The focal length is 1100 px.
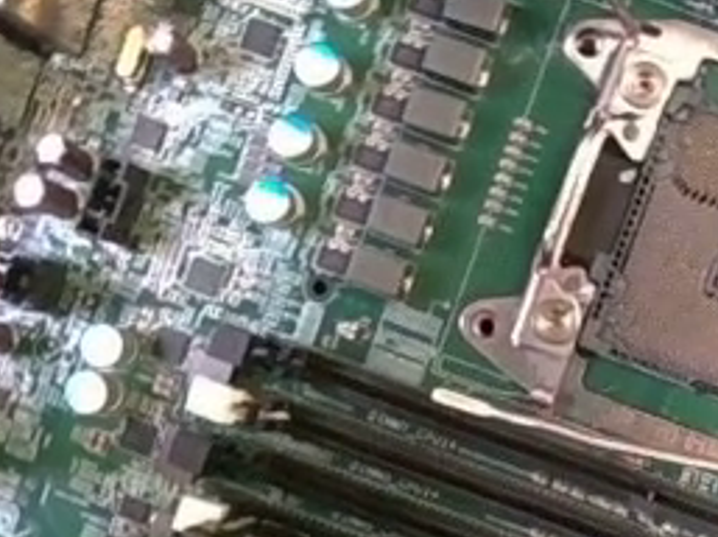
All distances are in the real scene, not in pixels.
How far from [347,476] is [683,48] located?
10.2 cm

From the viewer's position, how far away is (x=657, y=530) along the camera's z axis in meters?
0.198

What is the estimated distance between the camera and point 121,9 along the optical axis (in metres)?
0.230

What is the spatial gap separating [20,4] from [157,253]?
4.8cm

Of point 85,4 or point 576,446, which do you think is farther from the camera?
point 85,4

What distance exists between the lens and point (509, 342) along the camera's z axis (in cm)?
20.7

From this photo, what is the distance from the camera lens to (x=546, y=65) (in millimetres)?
213

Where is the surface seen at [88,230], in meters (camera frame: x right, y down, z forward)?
(-0.048, -0.006, 0.216)

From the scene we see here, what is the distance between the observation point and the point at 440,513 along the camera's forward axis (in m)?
0.207

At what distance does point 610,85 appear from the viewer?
0.672 ft

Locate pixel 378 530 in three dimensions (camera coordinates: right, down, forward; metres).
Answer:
(0.003, 0.050, 0.208)

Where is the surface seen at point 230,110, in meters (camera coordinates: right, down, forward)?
(-0.023, -0.029, 0.224)

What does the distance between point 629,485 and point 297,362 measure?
6.6 centimetres

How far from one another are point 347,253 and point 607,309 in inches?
1.98

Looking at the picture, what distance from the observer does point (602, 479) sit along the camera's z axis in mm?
199

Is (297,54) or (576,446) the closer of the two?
(576,446)

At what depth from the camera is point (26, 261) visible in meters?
0.213

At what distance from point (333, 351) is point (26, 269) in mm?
56

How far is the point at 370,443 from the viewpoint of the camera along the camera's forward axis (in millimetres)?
207

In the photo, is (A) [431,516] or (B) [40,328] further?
(B) [40,328]

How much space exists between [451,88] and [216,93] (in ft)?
0.148
